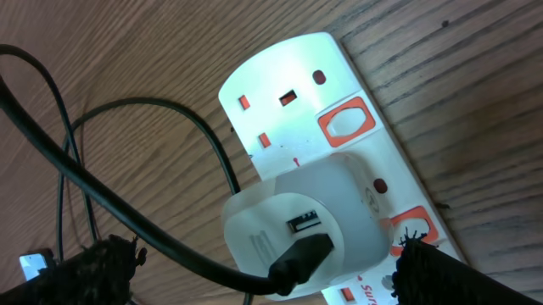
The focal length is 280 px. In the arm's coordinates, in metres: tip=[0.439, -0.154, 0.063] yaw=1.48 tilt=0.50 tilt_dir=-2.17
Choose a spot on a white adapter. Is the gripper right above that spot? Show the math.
White adapter: pixel (297, 213)
Going straight down, the gripper lands at: (268, 252)
Offset right in the image ≈ 0.006 m
Offset up in the image ≈ 0.011 m
Image right, in the arm's axes = (cos(yaw), sin(yaw)) = (cos(1.48), sin(1.48)) = (0.091, 0.996)
Image up, in the arm's axes = (-sin(yaw), cos(yaw)) = (-0.996, 0.091)
Move = offset right × image right + offset up × image up = 0.006 × (0.091, 0.996) + 0.011 × (-0.996, 0.091) = (-0.010, 0.007) m
Goal = tip + move = (0.439, -0.154) + (-0.010, 0.007) = (0.429, -0.147) m
Length of the move = √((-0.010)² + 0.007²) = 0.012 m
Lined up (within 0.02 m)? 0.012 < 0.02, so yes
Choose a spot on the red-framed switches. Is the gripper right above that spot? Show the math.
Red-framed switches: pixel (347, 126)
Going straight down, the gripper lands at: (268, 252)
Offset right in the image ≈ 0.015 m
Offset up in the image ≈ 0.040 m
Image right, in the arm's axes = (cos(yaw), sin(yaw)) = (cos(1.48), sin(1.48)) = (0.091, 0.996)
Image up, in the arm's axes = (-sin(yaw), cos(yaw)) = (-0.996, 0.091)
Move = offset right × image right + offset up × image up = 0.015 × (0.091, 0.996) + 0.040 × (-0.996, 0.091) = (-0.038, 0.019) m
Goal = tip + move = (0.439, -0.154) + (-0.038, 0.019) = (0.401, -0.135) m
Length of the move = √((-0.038)² + 0.019²) = 0.042 m
Lined up (within 0.02 m)? 0.042 ≥ 0.02, so no
